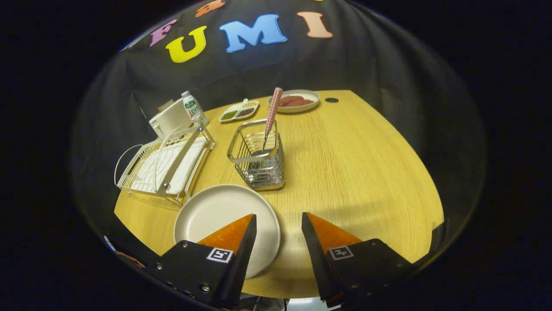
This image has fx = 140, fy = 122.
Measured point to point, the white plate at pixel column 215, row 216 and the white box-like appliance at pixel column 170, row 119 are forty-nine centimetres apart.
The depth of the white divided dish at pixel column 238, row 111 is fifty-three centimetres.
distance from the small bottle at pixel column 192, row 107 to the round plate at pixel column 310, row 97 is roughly forty-seven centimetres
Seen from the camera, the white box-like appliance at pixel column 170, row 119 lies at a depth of forty-two centimetres.
